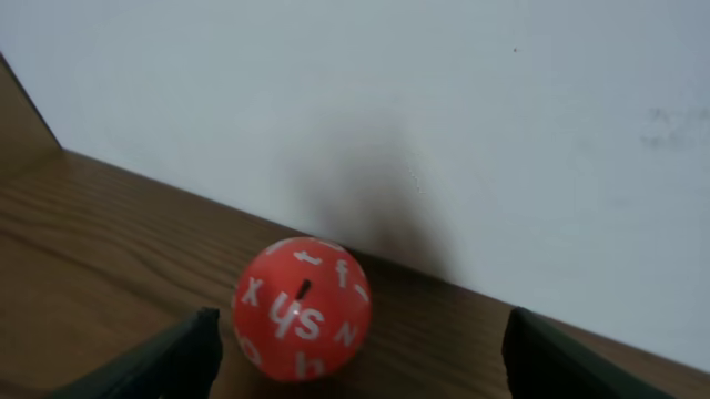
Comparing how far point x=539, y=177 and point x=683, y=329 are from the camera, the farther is point x=683, y=329.
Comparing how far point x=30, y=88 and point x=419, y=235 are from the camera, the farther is point x=30, y=88.
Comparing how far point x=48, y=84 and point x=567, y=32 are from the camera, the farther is point x=48, y=84.
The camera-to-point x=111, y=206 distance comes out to 246 mm.
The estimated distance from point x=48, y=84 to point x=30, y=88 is 22 mm.
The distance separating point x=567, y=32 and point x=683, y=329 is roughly 173 mm.
